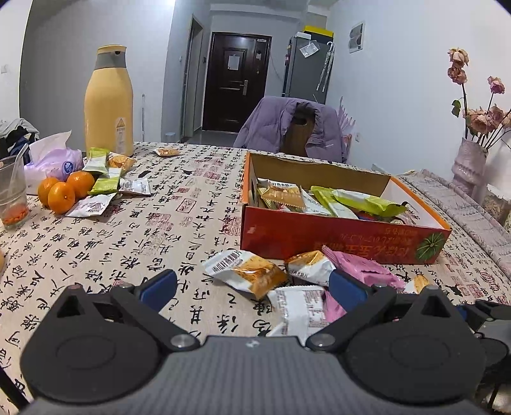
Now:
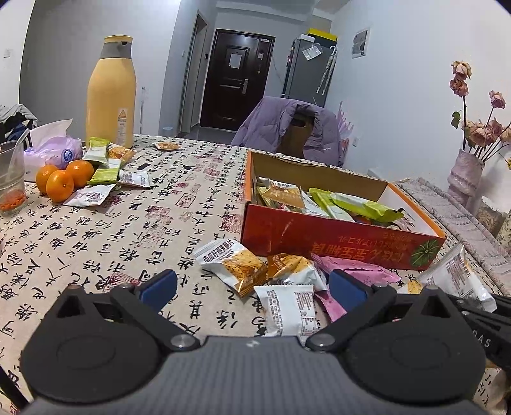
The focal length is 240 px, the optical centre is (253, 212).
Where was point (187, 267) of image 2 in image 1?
[187, 272]
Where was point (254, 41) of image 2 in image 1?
[251, 42]
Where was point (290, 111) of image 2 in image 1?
[290, 110]
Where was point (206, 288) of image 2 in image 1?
[207, 293]
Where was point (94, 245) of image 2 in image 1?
[96, 254]
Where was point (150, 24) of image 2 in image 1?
[146, 31]
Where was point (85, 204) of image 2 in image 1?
[86, 214]
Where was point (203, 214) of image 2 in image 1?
[203, 218]
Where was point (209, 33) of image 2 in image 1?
[206, 36]
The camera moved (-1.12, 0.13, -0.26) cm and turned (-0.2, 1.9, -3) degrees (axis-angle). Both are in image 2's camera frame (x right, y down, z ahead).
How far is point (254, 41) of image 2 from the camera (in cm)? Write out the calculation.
In image 1: (251, 42)
Lens distortion: too large to triangulate
Estimated depth ≈ 376.7 cm
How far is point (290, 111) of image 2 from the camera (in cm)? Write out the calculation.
In image 1: (290, 110)
Lens distortion: too large to triangulate
Estimated depth ≈ 118.2 cm
